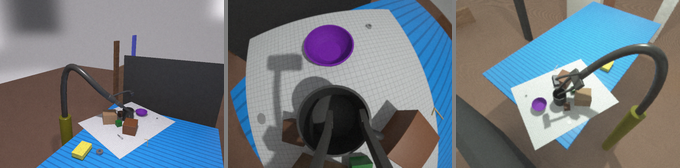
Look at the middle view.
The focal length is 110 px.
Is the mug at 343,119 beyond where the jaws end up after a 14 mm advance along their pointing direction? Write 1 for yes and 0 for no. 1
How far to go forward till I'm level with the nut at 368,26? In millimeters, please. About 187 mm, forward only.
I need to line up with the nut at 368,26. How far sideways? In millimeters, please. My estimate is 70 mm right.
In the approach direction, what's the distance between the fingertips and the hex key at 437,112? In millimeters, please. About 21 mm, forward only.
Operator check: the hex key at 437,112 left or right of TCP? Right, judging by the image.
